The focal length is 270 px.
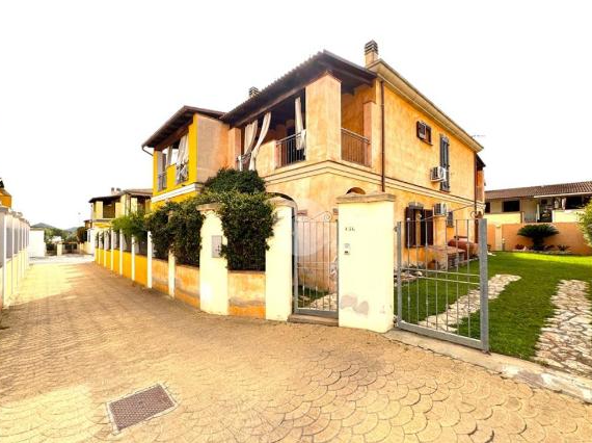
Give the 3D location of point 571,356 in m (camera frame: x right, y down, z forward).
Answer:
(3.69, 1.79, 3.46)

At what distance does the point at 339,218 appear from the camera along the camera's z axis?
504 centimetres

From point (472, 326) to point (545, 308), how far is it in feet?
8.16

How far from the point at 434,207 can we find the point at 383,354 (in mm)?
11086

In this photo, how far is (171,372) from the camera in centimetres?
353

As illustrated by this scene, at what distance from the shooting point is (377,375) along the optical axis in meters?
3.20

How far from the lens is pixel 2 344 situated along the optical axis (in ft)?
15.2

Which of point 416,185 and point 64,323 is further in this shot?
point 416,185

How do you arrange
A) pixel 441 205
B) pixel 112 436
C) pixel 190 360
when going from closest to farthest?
pixel 112 436, pixel 190 360, pixel 441 205

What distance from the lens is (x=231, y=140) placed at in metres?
12.8

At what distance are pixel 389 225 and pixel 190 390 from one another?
3.72 m

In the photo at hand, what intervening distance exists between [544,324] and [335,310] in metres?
3.71

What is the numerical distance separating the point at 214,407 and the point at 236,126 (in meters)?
11.8

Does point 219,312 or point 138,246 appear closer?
point 219,312

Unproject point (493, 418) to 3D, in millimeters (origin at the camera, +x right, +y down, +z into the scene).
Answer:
(1838, 1823, 2408)

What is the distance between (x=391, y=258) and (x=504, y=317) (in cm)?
276

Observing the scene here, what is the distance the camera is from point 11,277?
28.6 feet

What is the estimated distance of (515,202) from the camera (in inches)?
1098

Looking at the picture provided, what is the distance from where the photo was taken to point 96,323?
5796 millimetres

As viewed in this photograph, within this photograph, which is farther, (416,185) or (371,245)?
(416,185)

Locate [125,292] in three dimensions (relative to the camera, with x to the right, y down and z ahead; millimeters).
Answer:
(-5784, 2407, 9152)

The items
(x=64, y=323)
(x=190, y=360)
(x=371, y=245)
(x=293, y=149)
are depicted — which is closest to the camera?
(x=190, y=360)

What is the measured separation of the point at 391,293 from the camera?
4.61 metres
